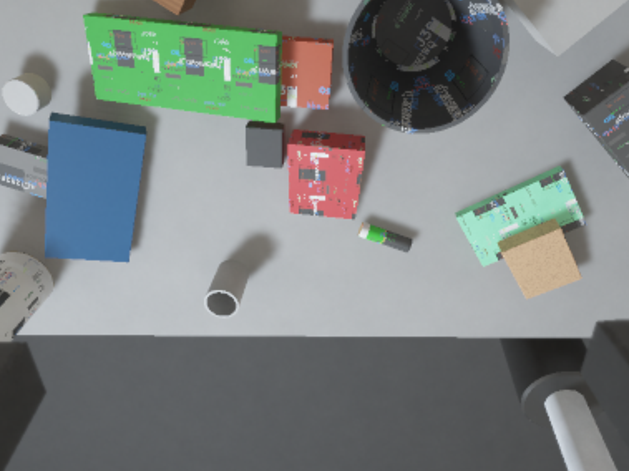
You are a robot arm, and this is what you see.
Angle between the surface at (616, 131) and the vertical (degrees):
90°
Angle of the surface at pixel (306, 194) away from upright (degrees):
67°
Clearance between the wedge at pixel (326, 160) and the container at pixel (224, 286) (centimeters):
8 centimetres
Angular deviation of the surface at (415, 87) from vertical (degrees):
13°
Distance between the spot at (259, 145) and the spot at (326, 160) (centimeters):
6 centimetres
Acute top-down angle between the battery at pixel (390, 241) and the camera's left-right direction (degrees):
19°
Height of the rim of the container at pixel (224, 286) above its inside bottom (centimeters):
5 centimetres
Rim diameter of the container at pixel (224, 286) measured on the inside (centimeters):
3 centimetres
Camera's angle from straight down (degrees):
32°
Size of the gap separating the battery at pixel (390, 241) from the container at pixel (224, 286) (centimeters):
12 centimetres
